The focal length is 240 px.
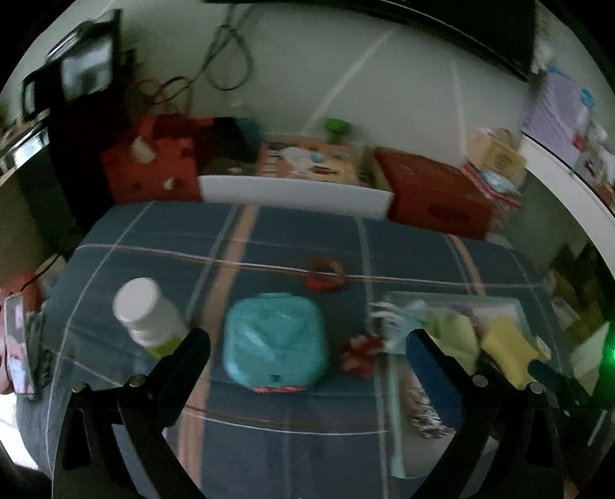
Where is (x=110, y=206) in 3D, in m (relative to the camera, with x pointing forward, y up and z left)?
(0.450, 0.153, 0.513)

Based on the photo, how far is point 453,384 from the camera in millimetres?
64

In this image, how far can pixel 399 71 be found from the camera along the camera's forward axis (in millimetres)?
475

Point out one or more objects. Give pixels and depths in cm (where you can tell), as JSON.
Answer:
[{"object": "red tape ring", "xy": [325, 272]}, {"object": "white bottle", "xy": [144, 311], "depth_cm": 16.7}, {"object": "tray", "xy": [396, 422], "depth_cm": 20.7}, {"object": "teal box", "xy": [275, 341], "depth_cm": 18.0}, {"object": "red-and-white scrunchie", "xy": [358, 355], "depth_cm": 24.1}]

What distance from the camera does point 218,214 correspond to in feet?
1.337

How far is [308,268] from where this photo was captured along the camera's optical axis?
13.46 inches

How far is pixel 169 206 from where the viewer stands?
41.1 centimetres

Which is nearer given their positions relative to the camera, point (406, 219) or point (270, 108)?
point (406, 219)

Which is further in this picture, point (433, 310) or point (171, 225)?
point (171, 225)

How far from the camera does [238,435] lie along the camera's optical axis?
0.618ft

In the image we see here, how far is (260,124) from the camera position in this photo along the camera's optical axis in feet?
2.037

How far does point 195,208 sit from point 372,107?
0.568 meters

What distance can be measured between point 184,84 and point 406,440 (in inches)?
36.00

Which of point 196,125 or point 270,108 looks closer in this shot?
point 196,125

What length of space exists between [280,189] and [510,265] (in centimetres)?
56.4

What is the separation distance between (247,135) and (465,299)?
0.656 metres

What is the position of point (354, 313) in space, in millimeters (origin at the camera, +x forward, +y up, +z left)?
(303, -64, -63)

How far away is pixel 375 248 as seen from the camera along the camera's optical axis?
39.1 centimetres
